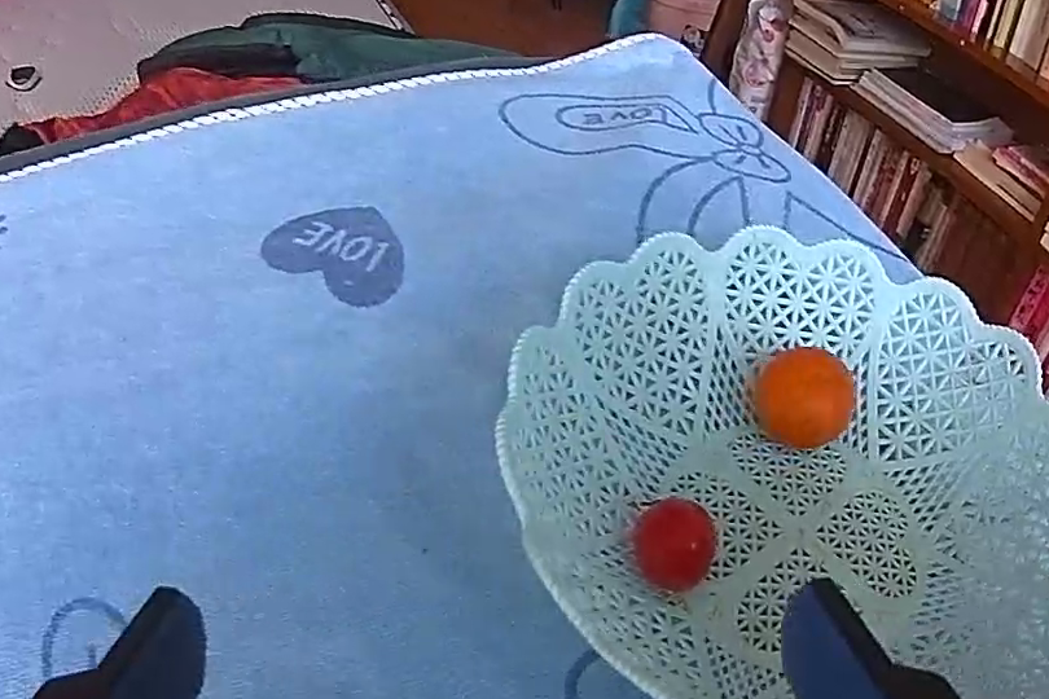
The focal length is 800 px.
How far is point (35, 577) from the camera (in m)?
0.24
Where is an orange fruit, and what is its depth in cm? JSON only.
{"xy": [803, 396], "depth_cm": 27.4}
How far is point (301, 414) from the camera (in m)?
0.29
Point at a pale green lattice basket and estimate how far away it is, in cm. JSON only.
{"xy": [956, 504], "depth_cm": 26.5}
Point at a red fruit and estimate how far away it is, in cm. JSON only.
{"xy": [674, 543], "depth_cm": 23.7}
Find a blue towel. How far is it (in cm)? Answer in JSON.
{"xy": [244, 426], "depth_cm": 29.0}
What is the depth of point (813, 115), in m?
1.76
